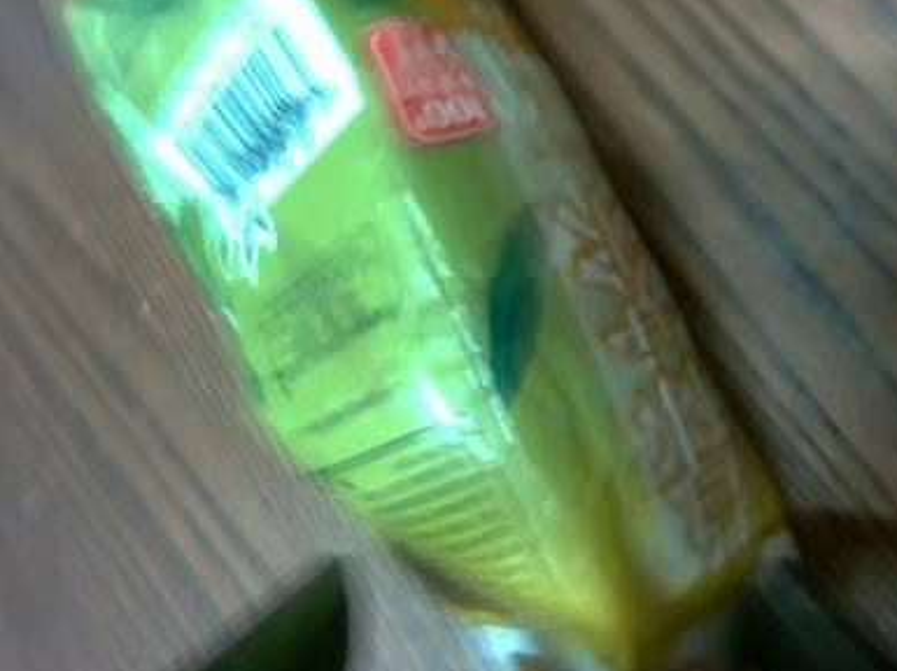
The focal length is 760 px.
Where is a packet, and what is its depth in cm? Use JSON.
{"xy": [327, 92], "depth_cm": 8.0}
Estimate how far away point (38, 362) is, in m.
0.208
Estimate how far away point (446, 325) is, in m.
0.078
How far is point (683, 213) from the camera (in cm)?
11.6
